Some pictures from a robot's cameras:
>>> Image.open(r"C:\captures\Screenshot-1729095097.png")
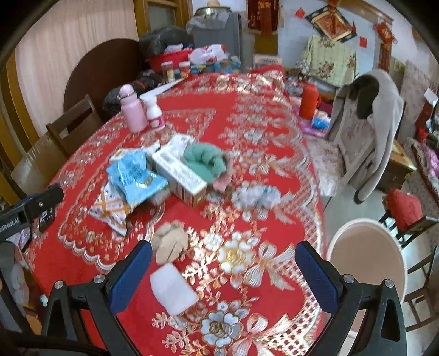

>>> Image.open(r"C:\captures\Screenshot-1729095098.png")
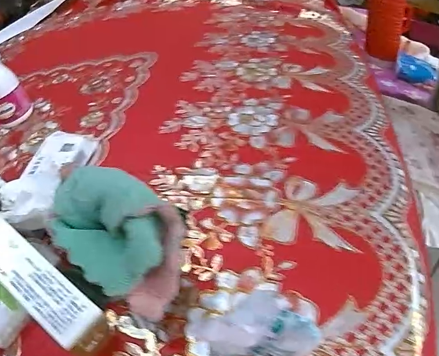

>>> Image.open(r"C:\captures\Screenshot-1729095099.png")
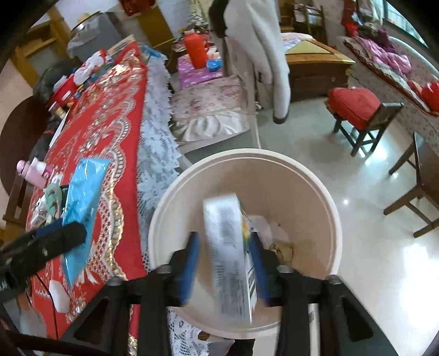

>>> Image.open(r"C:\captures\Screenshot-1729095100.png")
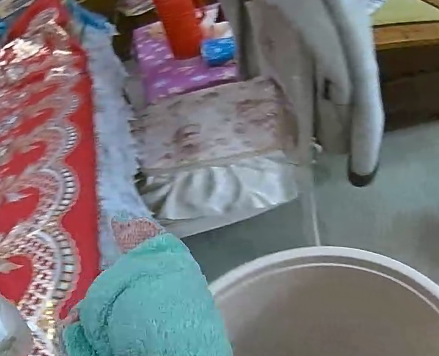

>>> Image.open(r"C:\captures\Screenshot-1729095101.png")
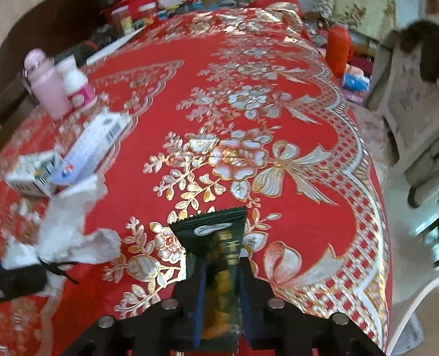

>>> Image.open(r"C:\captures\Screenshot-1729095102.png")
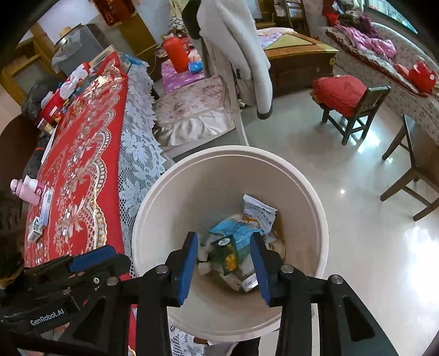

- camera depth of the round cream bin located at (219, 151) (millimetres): 244
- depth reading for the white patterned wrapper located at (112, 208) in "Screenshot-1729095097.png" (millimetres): 243
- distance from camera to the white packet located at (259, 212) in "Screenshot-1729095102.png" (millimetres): 364
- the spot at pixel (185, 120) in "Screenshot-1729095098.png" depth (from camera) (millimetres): 351
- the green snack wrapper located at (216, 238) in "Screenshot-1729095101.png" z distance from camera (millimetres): 114
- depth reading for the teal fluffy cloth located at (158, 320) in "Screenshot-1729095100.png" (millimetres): 108
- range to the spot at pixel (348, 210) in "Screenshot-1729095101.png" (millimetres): 142
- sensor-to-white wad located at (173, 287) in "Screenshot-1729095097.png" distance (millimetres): 169
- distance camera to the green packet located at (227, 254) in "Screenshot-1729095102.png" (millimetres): 342
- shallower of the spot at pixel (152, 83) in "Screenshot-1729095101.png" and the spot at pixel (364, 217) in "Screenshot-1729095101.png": spot at pixel (364, 217) in "Screenshot-1729095101.png"
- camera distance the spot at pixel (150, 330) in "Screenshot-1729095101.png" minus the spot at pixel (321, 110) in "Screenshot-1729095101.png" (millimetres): -170
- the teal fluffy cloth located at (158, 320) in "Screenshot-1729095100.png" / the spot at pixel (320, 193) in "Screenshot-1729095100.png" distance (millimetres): 1236
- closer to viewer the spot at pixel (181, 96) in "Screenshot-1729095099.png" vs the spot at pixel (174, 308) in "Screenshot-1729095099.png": spot at pixel (174, 308) in "Screenshot-1729095099.png"
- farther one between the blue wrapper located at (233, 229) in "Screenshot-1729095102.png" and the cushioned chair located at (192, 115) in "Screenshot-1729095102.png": cushioned chair
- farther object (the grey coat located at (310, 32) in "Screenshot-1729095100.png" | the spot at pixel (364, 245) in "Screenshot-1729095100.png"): spot at pixel (364, 245) in "Screenshot-1729095100.png"
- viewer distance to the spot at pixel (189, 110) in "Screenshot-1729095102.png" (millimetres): 683
